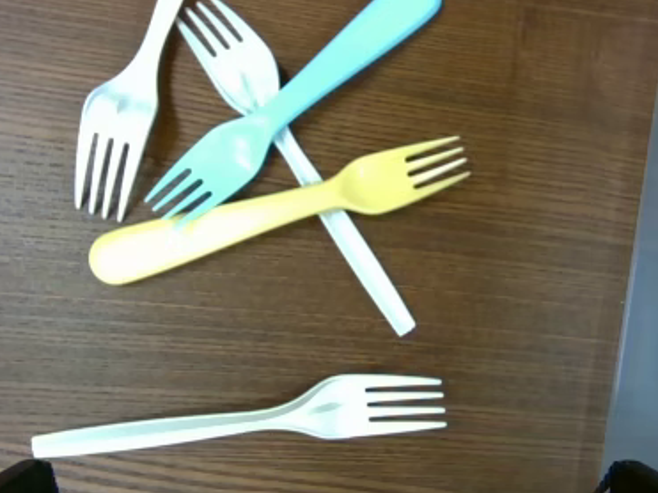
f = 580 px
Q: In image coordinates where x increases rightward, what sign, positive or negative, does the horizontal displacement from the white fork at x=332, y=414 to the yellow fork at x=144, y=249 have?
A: negative
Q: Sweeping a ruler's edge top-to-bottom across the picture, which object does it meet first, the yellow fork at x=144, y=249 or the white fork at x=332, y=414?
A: the yellow fork
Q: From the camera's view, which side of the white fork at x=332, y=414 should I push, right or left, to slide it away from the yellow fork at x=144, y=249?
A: left
